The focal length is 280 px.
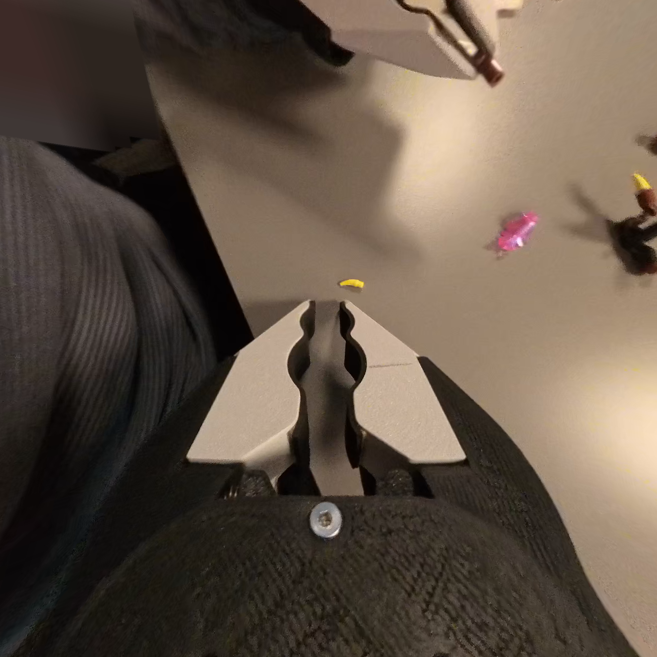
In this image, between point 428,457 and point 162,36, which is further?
point 162,36

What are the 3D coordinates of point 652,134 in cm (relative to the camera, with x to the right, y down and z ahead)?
(18.2, -10.9, 15.5)

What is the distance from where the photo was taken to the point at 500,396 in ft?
0.46

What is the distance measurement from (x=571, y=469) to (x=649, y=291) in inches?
3.94

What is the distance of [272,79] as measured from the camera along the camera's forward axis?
7.35 inches

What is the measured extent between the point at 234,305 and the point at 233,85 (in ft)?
0.50

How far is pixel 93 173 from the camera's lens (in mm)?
239

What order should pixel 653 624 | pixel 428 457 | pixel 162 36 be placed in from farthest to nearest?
pixel 162 36
pixel 653 624
pixel 428 457

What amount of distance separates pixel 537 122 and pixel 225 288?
0.23 metres

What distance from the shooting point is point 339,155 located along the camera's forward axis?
17.2cm

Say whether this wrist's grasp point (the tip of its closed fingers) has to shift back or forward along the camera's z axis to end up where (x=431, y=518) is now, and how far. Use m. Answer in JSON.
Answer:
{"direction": "back", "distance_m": 0.103}

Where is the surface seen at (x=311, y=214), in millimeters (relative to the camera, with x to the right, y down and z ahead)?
(-10, -70, 167)

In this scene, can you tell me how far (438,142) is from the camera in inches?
6.59

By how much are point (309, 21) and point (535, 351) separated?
18.7 cm

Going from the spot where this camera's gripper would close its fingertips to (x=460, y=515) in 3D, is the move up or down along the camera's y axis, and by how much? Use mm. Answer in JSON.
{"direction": "down", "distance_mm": 48}

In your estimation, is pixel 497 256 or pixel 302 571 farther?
pixel 497 256

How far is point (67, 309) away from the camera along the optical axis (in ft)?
0.43

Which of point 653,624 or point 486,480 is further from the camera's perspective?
point 653,624

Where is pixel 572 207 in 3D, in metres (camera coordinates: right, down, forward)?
(0.135, -0.067, 0.153)

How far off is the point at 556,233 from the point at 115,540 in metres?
0.21

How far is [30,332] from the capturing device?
11.1cm

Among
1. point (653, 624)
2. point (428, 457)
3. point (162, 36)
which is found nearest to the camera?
point (428, 457)

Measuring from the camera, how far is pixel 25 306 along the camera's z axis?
0.364 ft

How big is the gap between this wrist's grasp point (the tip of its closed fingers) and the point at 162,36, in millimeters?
230

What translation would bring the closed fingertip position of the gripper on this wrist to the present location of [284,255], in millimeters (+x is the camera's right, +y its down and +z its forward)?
(-26, -30, 11)

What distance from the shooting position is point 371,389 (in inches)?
3.26

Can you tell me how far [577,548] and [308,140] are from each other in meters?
0.26
